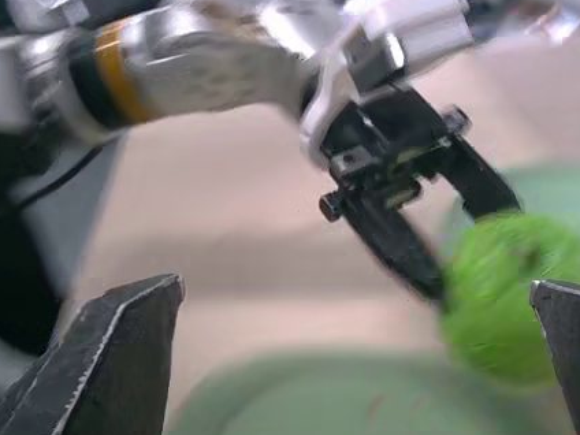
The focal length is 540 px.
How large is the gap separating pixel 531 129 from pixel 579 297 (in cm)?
46.6

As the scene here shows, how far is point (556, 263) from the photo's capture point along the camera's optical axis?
0.21 m

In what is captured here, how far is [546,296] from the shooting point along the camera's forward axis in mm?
95

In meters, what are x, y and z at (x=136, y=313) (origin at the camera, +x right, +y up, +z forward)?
(-0.022, -0.014, 0.078)

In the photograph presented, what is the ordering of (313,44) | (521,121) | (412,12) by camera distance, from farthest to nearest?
1. (521,121)
2. (313,44)
3. (412,12)

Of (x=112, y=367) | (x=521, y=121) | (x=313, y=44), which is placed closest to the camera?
(x=112, y=367)

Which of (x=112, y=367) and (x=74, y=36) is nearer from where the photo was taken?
(x=112, y=367)

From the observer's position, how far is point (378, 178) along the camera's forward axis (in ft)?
0.87

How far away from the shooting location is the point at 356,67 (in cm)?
26.4

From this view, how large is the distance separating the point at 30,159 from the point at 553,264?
28.2 centimetres

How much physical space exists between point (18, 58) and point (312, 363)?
23.4 centimetres

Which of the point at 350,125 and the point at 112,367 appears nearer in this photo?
the point at 112,367

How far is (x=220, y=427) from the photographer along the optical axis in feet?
0.92

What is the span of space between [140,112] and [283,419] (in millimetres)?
189

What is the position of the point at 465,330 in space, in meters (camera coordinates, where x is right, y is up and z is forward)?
(0.073, -0.047, 0.220)

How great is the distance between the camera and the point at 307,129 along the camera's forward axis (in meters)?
0.29

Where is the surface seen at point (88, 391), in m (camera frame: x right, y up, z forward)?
(-0.023, -0.020, 0.063)

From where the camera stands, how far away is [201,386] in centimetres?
29.9

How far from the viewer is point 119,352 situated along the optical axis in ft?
0.23

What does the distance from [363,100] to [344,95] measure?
0.035ft

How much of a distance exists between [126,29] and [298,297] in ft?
0.61

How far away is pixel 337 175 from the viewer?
10.45 inches

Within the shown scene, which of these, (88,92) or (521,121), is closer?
(88,92)
